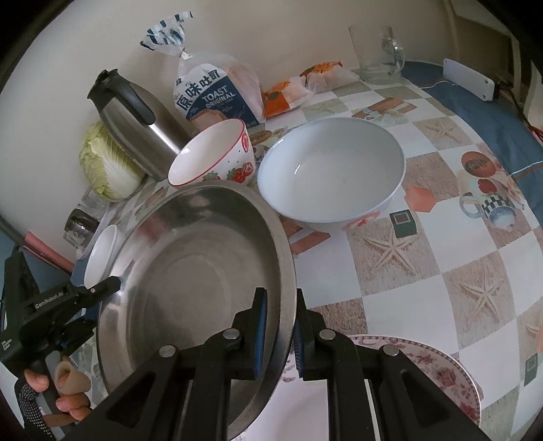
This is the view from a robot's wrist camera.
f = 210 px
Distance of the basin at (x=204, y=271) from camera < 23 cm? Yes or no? Yes.
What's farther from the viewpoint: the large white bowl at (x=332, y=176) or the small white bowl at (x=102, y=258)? small white bowl
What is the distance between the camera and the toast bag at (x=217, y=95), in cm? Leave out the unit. 26.3
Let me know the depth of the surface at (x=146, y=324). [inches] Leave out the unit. 7.1
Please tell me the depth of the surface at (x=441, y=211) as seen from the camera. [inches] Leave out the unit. 5.4
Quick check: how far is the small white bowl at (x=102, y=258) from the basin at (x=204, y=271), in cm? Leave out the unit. 25.9
